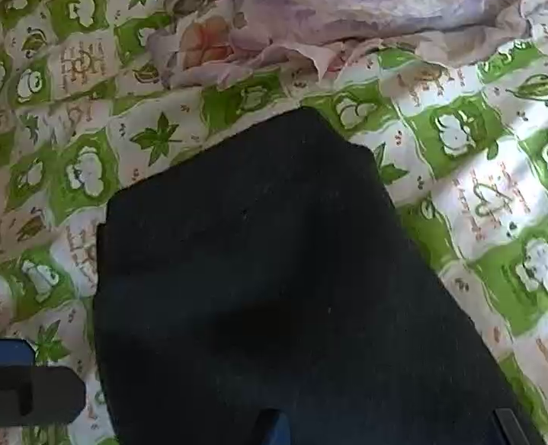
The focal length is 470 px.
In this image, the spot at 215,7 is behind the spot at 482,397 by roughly 0.135 m.
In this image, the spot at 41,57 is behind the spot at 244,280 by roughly 0.133 m.
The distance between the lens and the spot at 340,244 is 0.153 m.
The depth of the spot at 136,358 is 0.165 m.
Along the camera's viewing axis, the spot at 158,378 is 0.160 m out.
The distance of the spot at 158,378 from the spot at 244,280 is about 0.048 m.
